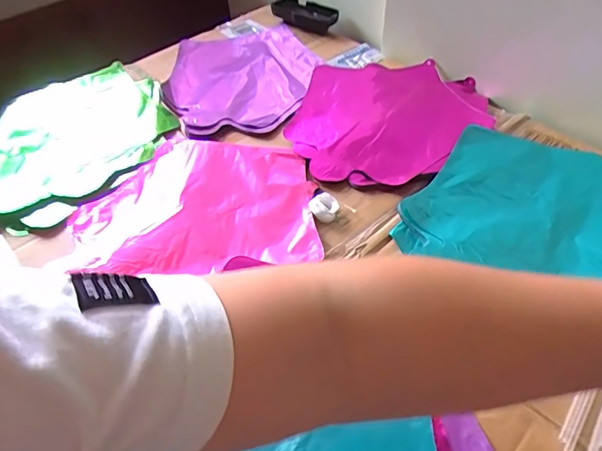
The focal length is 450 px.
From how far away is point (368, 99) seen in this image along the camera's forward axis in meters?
0.610

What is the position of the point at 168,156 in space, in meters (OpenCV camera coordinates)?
(-0.153, -0.079, 0.522)

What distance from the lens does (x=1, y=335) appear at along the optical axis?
14.6 centimetres

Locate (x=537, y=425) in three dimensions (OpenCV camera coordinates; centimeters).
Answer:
(16.8, 14.2, 32.2)

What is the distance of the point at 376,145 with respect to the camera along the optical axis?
0.529 metres

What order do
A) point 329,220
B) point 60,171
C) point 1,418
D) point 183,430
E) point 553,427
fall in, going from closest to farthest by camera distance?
1. point 1,418
2. point 183,430
3. point 553,427
4. point 329,220
5. point 60,171

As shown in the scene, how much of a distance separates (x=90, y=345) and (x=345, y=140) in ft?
1.378

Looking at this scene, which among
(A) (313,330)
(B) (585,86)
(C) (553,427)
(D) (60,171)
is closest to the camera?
(A) (313,330)

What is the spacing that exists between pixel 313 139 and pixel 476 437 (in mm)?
346

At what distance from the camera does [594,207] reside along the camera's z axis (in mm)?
461

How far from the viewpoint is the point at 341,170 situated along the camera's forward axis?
50.1 cm

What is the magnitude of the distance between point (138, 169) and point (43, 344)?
383mm

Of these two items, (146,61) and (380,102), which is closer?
(380,102)

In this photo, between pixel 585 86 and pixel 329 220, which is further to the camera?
pixel 585 86

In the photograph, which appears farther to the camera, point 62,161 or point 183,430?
point 62,161

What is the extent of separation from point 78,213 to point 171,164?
0.359 ft

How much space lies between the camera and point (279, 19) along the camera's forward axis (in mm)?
811

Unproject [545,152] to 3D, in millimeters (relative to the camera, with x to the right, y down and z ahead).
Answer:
(274, -82, 508)

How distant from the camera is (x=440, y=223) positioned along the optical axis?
1.458 ft

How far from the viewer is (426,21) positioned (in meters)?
0.654

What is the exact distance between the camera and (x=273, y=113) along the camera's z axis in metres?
0.576

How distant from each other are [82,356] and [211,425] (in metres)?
0.058

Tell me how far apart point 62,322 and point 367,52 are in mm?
660
